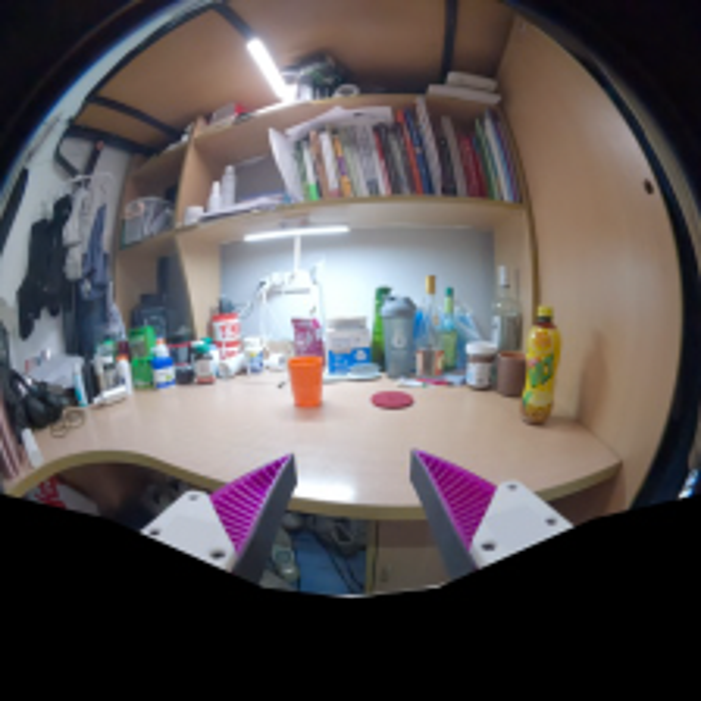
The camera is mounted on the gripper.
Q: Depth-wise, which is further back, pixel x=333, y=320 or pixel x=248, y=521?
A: Pixel x=333, y=320
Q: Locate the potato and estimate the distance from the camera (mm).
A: No potato in view
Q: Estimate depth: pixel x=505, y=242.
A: 691 mm
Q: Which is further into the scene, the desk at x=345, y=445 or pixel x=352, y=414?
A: Pixel x=352, y=414
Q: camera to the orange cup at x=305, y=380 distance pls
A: 541 mm
